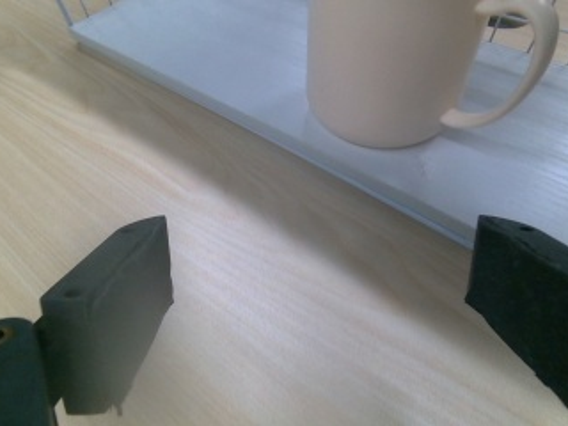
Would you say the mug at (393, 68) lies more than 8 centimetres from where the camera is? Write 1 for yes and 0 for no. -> 1
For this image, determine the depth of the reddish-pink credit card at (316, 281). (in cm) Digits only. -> Can't see any reddish-pink credit card.
